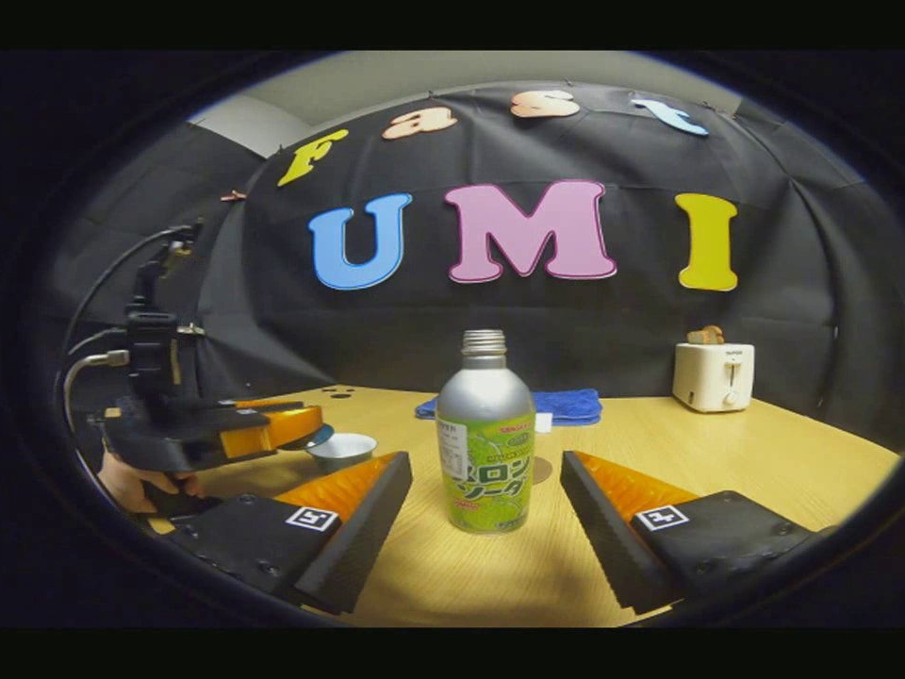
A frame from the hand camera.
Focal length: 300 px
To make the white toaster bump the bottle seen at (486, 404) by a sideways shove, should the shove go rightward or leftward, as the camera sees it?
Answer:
leftward
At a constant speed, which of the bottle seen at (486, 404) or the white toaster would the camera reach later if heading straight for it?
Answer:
the white toaster
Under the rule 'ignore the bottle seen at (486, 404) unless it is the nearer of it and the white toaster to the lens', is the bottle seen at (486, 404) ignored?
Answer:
no
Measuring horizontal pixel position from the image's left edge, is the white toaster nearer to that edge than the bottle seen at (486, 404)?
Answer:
no
